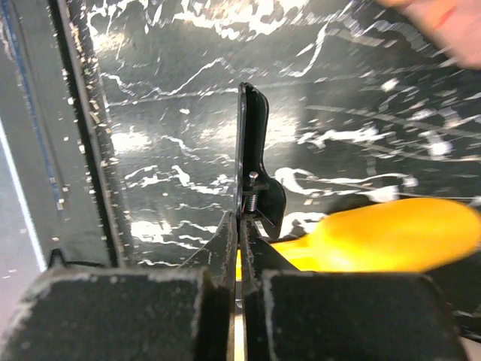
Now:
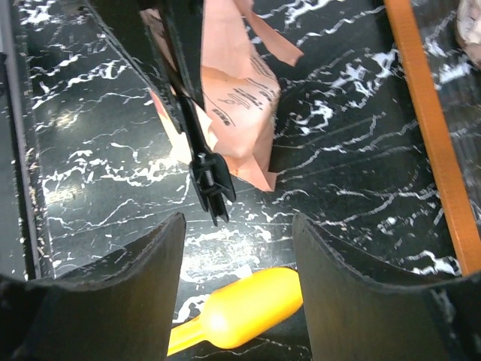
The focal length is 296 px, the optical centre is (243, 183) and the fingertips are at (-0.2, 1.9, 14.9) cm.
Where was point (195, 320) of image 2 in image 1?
[299, 241]
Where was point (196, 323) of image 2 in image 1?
[299, 243]
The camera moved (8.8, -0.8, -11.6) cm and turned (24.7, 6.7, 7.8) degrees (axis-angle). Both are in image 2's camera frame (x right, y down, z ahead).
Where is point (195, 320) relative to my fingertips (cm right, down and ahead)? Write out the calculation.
Match in image 1: (299, 241)
Lens distortion: small
Without the rotation = (299, 241) rotated by (-24.7, -6.7, -7.8) degrees = (289, 385)
Disparity in x = 289 − 195 = 94 px
Pixels from centre = 289 − 243 = 46 px
Depth = (focal length × move right − pixels from centre × move ahead) / disparity = (296 × 8.8 − 46 × (-11.6)) / 94 = (2604.8 − (-533.6)) / 94 = 3138.4 / 94 = 33.4 cm
Right of the camera ≈ -5.4 cm
Down from the camera ≈ 15.6 cm
Offset = (right, down, depth) − fingertips = (-5.4, 15.6, 33.4) − (-0.2, 1.9, 14.9) = (-5.2, 13.7, 18.5) cm
Is that point where the fingertips would close? no
